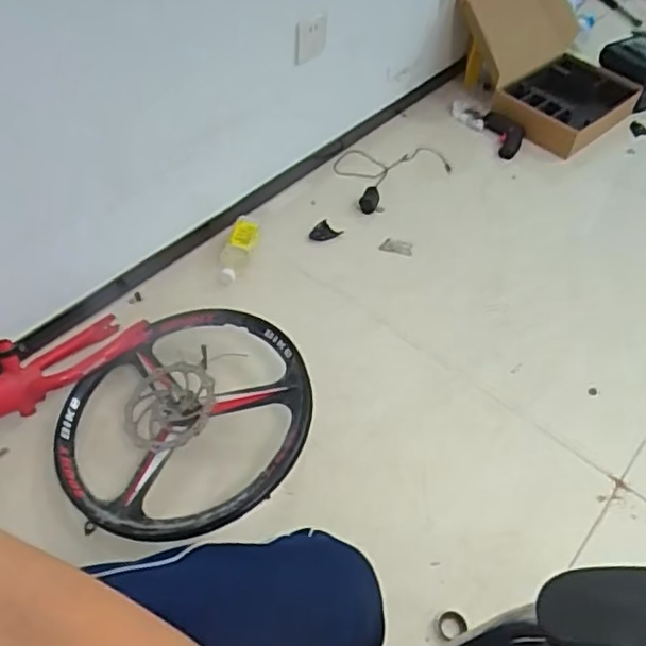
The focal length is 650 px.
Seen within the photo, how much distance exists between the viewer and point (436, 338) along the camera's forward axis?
1236 mm

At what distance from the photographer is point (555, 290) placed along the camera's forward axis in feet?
4.423

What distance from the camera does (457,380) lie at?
1.168 m

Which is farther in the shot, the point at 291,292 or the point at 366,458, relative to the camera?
the point at 291,292

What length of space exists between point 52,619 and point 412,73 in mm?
1742

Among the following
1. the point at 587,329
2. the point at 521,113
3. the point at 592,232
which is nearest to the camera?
the point at 587,329

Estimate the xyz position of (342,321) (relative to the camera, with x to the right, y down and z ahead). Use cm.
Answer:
(4.0, -0.3, 132.7)

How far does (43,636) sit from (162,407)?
2.566 ft

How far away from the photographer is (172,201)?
112.3 centimetres

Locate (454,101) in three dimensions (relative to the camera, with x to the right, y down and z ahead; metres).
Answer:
(0.369, -0.623, 1.832)

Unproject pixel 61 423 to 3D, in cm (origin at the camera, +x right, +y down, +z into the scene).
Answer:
(-42.9, 16.4, 106.7)

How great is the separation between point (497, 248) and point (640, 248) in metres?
0.353

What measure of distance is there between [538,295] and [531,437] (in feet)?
1.053

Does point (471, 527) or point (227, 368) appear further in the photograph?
point (227, 368)

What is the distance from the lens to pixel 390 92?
1659 millimetres

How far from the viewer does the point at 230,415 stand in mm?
1051

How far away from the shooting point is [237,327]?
1154 millimetres

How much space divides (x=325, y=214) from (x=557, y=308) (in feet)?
1.787

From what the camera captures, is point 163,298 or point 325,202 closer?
point 163,298

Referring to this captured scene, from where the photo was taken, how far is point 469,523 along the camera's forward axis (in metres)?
1.055

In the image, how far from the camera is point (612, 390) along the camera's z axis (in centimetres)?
122.0

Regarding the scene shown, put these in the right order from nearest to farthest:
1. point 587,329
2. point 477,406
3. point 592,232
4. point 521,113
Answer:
1. point 477,406
2. point 587,329
3. point 592,232
4. point 521,113

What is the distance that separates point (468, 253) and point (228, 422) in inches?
24.75
